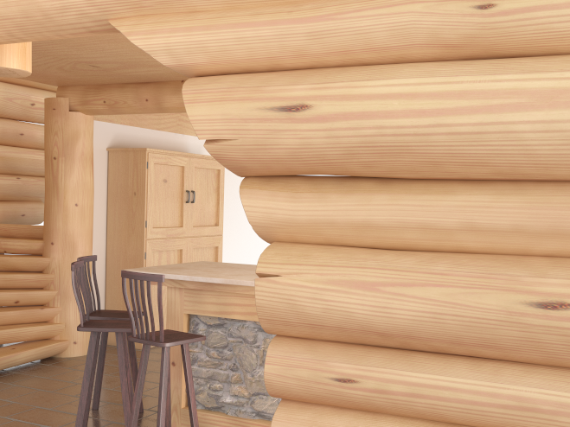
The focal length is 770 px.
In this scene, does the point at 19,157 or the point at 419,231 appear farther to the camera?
the point at 19,157

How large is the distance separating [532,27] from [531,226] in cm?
81

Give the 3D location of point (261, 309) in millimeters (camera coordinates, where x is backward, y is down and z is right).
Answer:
(-3638, 455, -111)

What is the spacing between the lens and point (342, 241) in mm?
3619

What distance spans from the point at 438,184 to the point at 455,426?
106 centimetres

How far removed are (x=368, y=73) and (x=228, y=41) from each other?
2.48ft

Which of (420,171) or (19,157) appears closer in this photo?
(420,171)

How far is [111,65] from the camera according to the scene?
710 centimetres

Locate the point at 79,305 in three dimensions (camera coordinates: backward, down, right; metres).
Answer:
(-5.61, 0.68, -1.52)

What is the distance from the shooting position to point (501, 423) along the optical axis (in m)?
3.19

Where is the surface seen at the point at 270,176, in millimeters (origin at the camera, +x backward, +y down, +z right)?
(-3850, -184, -74)

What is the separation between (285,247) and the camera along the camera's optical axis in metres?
3.71

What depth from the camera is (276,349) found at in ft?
12.0

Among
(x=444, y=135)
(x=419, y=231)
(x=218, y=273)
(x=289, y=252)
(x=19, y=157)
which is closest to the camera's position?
(x=444, y=135)

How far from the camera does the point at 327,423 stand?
3519 millimetres

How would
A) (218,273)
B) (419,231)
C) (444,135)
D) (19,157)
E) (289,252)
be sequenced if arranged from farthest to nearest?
(19,157) > (218,273) > (289,252) > (419,231) > (444,135)

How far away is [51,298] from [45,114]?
207 centimetres

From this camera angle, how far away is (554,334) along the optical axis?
3049mm

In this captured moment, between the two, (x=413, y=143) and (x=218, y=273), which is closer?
(x=413, y=143)

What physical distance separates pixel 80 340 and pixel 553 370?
6.51 meters

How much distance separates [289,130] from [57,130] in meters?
5.63

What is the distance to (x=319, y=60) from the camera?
3634 millimetres

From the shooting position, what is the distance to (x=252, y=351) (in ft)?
18.5
